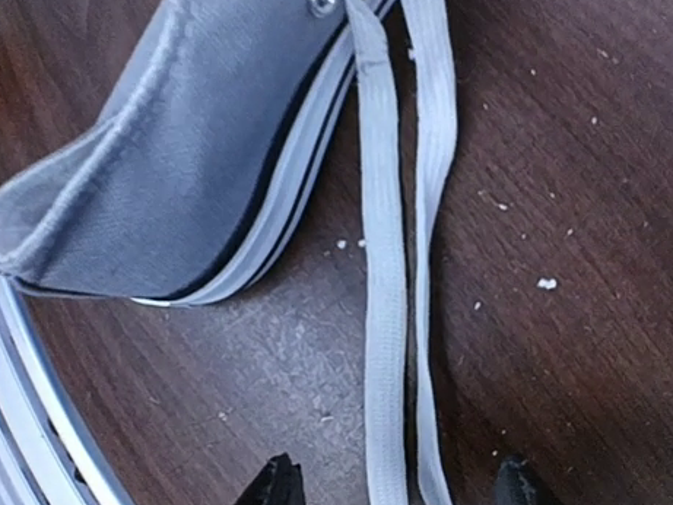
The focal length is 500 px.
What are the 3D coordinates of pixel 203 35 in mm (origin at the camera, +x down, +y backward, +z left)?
(-40, -86, 26)

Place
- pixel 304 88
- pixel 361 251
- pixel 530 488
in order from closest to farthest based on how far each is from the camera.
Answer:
pixel 530 488 → pixel 304 88 → pixel 361 251

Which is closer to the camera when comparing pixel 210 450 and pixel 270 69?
pixel 270 69

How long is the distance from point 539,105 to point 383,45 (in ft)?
0.153

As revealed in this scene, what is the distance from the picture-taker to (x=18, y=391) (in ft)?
0.570

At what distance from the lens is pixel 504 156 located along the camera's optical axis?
12.8 centimetres

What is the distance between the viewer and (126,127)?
0.084 metres

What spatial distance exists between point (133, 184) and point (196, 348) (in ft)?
0.241

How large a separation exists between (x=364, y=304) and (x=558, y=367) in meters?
0.055

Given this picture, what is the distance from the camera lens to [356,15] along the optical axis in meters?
0.110

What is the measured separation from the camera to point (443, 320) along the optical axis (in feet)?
0.425

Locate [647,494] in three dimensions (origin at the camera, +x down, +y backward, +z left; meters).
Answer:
(0.070, -0.108, -0.084)

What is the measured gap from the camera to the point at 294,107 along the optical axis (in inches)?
4.60

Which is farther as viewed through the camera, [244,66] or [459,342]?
[459,342]

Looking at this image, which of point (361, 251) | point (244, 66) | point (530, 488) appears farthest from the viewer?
point (361, 251)

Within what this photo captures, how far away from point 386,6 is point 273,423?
12.5 centimetres

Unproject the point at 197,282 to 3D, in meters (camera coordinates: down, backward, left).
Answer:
(0.008, -0.124, 0.035)

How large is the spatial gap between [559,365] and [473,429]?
0.029 metres

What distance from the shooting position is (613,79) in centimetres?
12.0

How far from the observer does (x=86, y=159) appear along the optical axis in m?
0.083

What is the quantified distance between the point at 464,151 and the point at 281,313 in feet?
0.228

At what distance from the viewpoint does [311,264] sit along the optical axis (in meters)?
0.141
